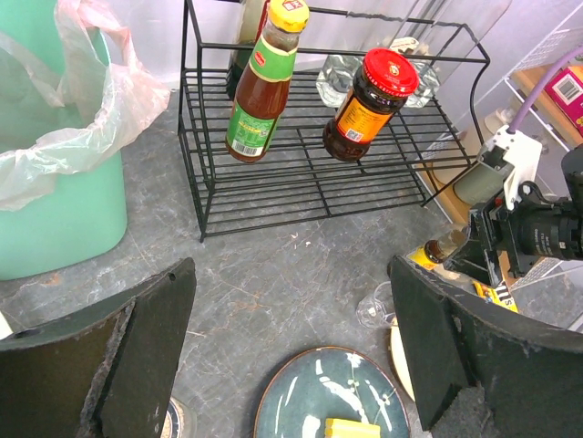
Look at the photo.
Which is closer to the gripper's jaws: the green bin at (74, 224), or the blue plate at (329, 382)?
A. the green bin B. the blue plate
=> A
What is the lateral distance, with direction, from the gripper tips to the red-lidded jar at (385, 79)?
A. 0.097 metres to the left B. 0.097 metres to the right
=> B
Distance the end effector must still advance to come level with the red-lidded jar?
A. 0.187 metres B. 0.271 metres
=> B
